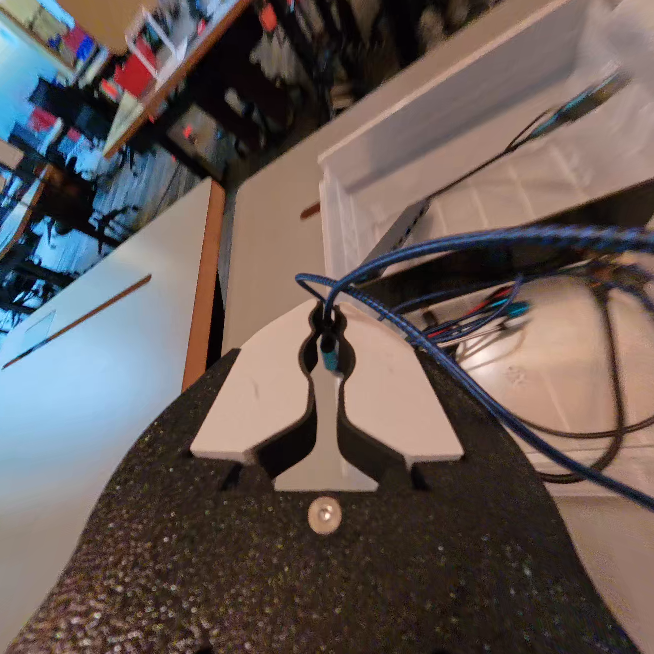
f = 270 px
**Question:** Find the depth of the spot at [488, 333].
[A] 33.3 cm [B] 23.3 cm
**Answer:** [B] 23.3 cm

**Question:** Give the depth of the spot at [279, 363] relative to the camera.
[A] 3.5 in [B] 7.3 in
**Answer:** [A] 3.5 in

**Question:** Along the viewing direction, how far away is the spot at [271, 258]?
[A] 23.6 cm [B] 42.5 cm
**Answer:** [B] 42.5 cm

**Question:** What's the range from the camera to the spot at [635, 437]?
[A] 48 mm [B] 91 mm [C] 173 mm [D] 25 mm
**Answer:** [C] 173 mm

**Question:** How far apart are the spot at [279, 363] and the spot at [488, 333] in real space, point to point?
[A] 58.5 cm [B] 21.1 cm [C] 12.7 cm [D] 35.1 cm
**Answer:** [B] 21.1 cm

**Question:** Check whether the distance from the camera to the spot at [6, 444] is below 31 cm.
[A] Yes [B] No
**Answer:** [B] No

